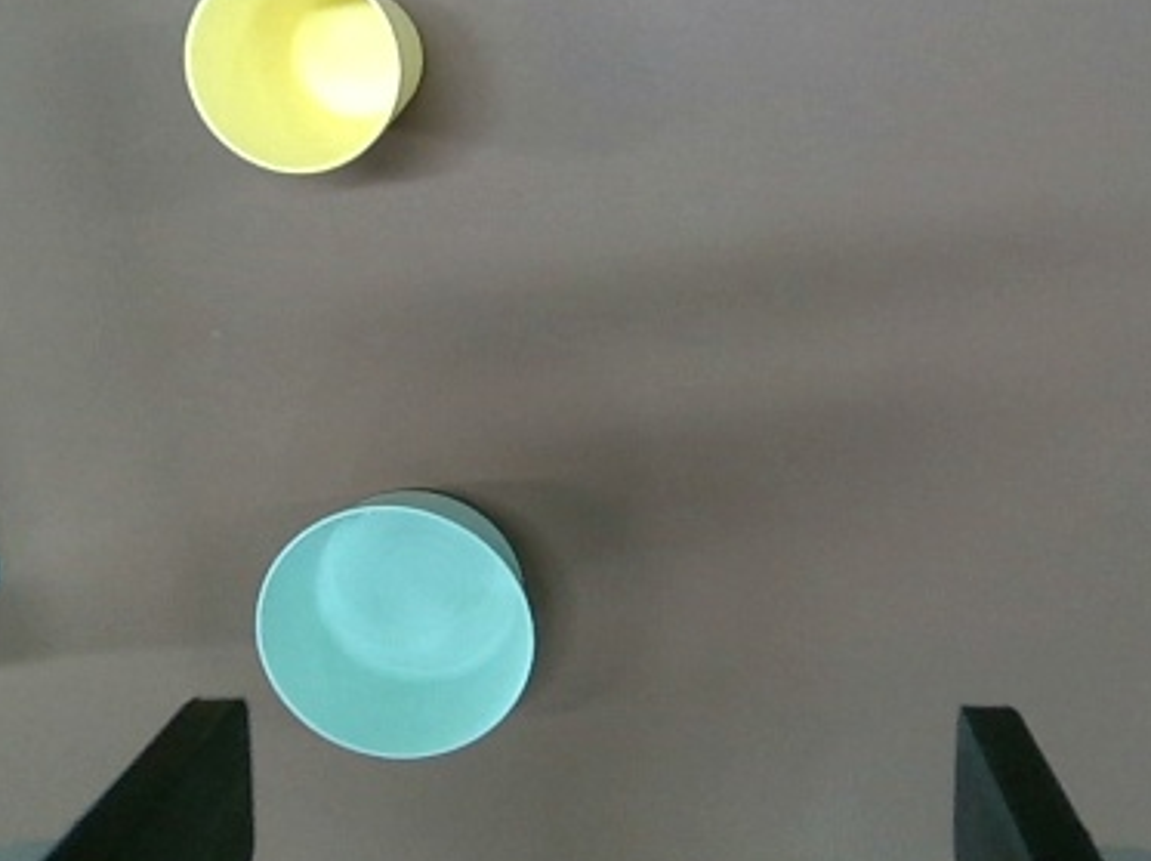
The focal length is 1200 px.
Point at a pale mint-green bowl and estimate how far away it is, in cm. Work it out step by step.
Position in the image: (399, 637)
Endpoints: (266, 666), (524, 592)
Apparent size = sqrt((524 - 266)**2 + (666 - 592)**2) = 268 px
True size ~ 11.7 cm
Depth = focal length * true size / apparent size = 1200 * 11.7 / 268 = 52.4 cm
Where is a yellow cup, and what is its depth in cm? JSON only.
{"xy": [300, 60], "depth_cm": 48.1}
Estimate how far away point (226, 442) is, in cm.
54.5
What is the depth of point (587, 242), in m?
0.518
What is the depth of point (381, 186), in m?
0.514
